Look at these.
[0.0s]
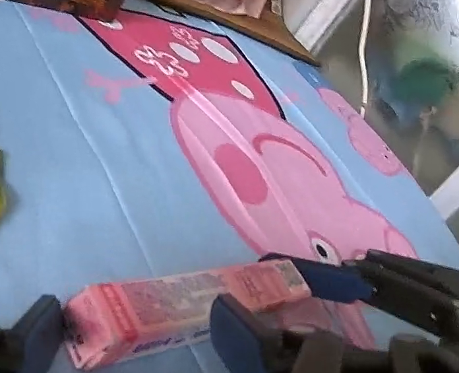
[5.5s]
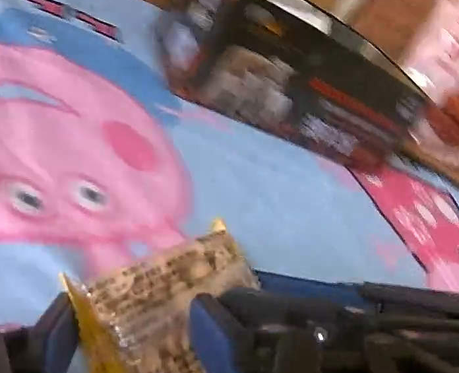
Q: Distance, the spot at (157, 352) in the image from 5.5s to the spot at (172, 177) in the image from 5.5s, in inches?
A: ~4.5 inches
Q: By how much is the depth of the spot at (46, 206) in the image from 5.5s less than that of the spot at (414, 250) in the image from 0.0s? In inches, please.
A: 8.7 inches
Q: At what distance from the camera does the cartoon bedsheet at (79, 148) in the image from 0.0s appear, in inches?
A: ~8.8 inches
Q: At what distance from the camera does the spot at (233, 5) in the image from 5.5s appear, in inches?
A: ~10.9 inches
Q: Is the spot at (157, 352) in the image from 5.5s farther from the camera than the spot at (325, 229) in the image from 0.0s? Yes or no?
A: no
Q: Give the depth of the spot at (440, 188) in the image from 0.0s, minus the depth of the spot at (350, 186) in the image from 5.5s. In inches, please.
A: 9.8 inches
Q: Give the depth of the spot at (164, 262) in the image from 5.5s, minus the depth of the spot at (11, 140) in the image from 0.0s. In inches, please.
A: -1.6 inches
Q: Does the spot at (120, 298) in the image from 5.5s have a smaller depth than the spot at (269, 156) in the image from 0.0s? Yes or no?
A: yes
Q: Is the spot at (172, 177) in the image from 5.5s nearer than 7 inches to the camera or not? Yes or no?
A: no
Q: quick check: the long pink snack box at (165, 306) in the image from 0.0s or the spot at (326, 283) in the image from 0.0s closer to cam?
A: the long pink snack box at (165, 306) in the image from 0.0s
